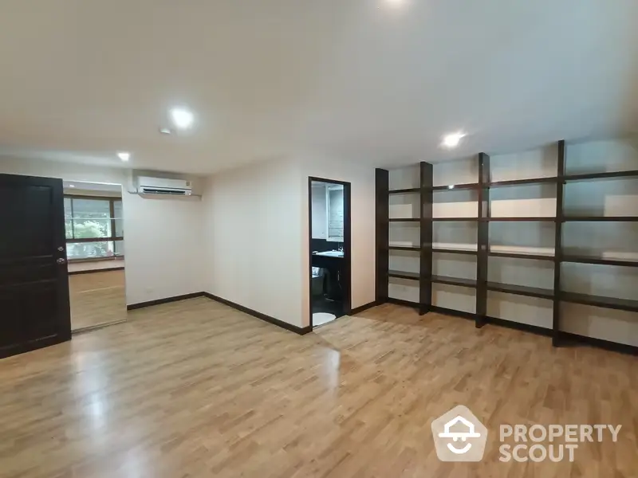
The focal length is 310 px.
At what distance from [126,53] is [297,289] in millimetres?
3103

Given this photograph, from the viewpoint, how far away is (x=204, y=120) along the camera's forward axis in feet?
9.04

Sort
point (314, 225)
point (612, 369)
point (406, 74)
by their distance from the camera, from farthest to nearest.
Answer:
point (314, 225) → point (612, 369) → point (406, 74)

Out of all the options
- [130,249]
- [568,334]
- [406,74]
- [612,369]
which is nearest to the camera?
[406,74]

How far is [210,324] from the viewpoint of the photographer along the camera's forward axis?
4.59m

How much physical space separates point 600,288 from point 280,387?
3881 millimetres

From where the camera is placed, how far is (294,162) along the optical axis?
13.4 ft

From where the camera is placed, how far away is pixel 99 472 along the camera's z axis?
191 centimetres

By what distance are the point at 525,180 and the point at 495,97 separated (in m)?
2.13

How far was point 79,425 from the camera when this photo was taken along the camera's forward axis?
2.35 m

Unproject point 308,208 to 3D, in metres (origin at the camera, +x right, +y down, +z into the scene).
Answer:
(-0.14, -0.41, 4.18)

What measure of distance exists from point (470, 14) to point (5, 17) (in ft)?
6.74

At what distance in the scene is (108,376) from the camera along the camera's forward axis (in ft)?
10.2

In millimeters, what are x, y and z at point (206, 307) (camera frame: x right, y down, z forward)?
(-1992, 1203, 5500)

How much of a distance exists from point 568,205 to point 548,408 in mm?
2538

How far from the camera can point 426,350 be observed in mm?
3646

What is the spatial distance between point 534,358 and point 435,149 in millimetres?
2672

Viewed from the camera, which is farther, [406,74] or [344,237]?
[344,237]

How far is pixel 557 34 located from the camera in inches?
61.6

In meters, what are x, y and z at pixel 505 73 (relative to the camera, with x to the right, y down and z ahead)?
(1.17, -1.04, 1.95)

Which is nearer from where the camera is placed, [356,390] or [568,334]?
[356,390]

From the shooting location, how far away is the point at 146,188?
16.9 feet

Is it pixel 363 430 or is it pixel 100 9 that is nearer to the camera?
pixel 100 9
